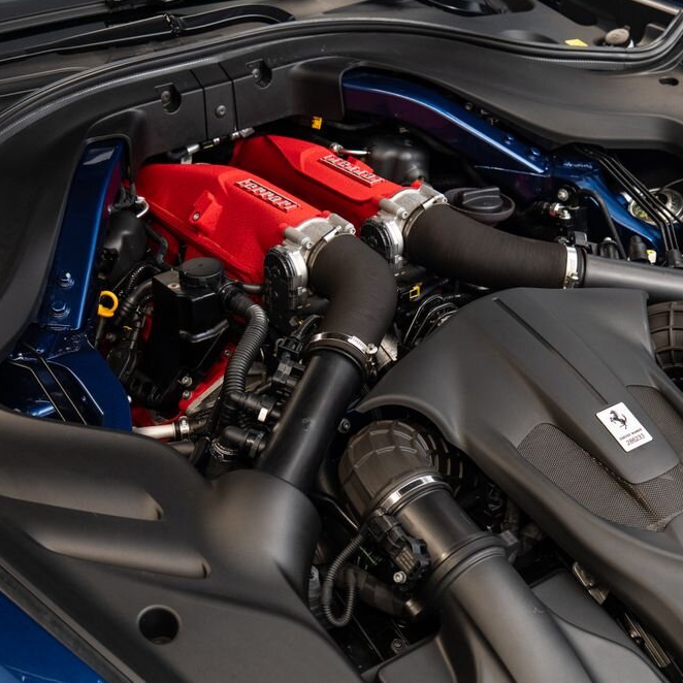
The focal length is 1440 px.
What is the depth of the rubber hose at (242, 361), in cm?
173.0
